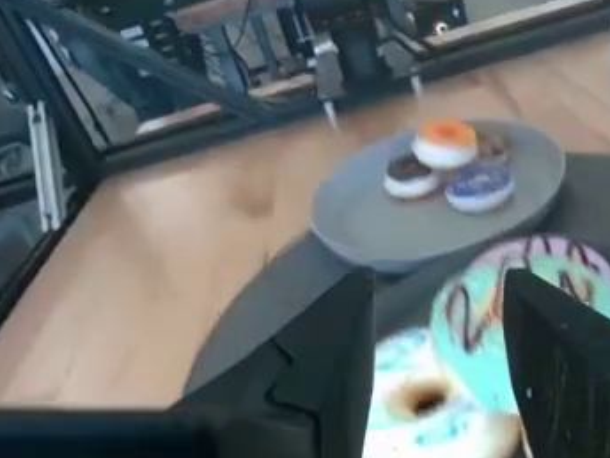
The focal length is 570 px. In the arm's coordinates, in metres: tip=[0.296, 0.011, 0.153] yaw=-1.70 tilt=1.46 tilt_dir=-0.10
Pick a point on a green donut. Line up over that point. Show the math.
Green donut: at (483, 316)
Going straight down, the gripper lands: below the picture
Error right in the picture ≈ 0.005 m
Error up in the picture ≈ 0.108 m
Picture right, in the arm's axes = (cos(yaw), sin(yaw)) = (cos(-1.70), sin(-1.70)) = (-0.129, -0.992)
Picture up, in the arm's axes = (-sin(yaw), cos(yaw)) = (0.992, -0.129)
Move = error right × picture right + error up × picture up = 0.005 × (-0.129, -0.992) + 0.108 × (0.992, -0.129) = (0.106, -0.019) m
New position = tip + move = (0.296, 0.011) + (0.106, -0.019) = (0.402, -0.008) m
Length of the move = √(0.106² + (-0.019)²) = 0.108 m
Lined up before the move (within 0.02 m)? 0.108 ≥ 0.02, so no
